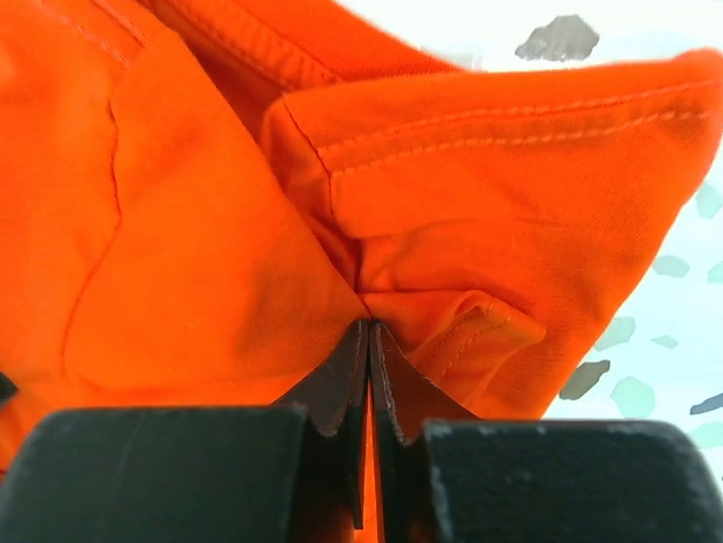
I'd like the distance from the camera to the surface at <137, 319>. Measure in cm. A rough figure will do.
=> 15cm
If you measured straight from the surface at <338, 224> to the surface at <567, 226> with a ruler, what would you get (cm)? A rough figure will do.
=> 7cm
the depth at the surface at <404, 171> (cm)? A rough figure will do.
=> 13cm
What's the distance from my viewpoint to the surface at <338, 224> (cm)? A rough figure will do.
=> 13cm
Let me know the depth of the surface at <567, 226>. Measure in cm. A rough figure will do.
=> 13cm
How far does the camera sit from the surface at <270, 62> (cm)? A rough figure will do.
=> 13cm
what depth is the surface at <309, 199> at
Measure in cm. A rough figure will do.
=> 13cm
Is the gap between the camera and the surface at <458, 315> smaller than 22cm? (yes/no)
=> yes
